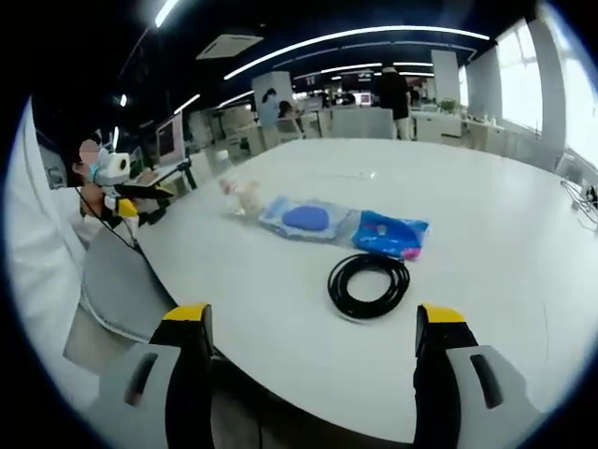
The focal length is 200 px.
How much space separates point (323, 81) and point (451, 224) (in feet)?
12.33

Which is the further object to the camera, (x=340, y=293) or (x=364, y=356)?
(x=340, y=293)

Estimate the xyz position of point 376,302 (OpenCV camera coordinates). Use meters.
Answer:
(0.088, 0.113, 0.239)

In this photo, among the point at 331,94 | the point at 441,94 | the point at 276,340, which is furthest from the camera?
the point at 441,94

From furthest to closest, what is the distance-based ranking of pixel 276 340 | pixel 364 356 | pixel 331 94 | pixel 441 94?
pixel 441 94 → pixel 331 94 → pixel 276 340 → pixel 364 356

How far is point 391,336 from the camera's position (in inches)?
7.82

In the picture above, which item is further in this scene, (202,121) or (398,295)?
(202,121)

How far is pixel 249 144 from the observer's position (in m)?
4.41

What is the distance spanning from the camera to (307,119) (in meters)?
3.53

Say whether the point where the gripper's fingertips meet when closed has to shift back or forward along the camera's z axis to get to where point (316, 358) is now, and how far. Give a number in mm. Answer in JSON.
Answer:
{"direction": "forward", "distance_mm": 65}

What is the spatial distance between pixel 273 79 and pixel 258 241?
16.245 ft

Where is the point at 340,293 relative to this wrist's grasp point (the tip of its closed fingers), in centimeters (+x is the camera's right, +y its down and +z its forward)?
(3.1, 5.0, 13.4)

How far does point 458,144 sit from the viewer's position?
126.02 inches

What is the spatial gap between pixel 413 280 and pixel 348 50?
18.299 feet

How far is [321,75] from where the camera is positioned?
3001mm

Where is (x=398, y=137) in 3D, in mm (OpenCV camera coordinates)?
(1319, -1214, 2577)

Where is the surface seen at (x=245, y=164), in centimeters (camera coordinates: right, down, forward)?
(-35.9, -29.8, 102.4)

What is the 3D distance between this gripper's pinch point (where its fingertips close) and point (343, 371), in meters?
0.13

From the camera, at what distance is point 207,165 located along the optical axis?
2.12 meters

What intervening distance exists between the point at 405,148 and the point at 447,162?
0.815 feet

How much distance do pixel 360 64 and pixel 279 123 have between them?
3.08 m

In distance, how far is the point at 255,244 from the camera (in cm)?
40.4

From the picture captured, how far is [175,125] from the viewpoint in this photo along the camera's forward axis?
704mm

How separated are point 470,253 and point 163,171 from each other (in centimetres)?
112.1

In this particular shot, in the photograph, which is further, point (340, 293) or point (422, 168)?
point (422, 168)

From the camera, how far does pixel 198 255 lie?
398mm

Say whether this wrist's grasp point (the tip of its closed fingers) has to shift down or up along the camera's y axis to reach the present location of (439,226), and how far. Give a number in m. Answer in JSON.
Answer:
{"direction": "up", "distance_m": 0.038}
